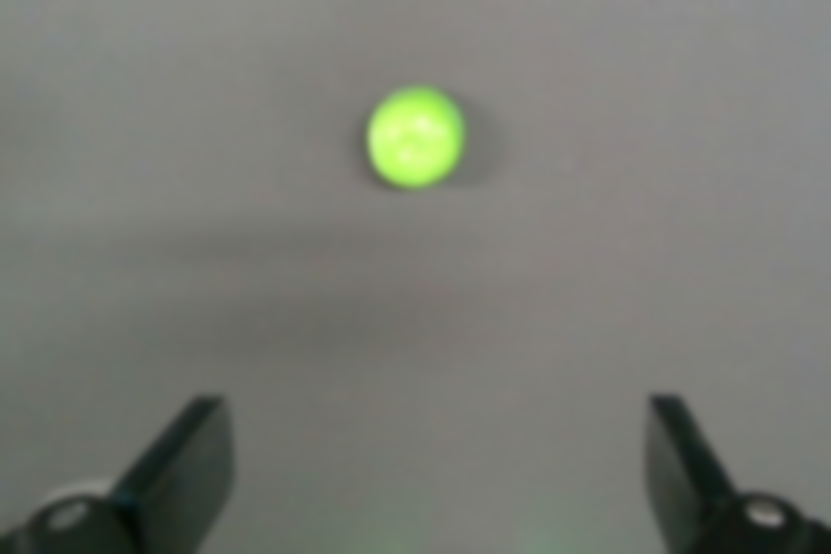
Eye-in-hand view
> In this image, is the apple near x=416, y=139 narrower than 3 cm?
No
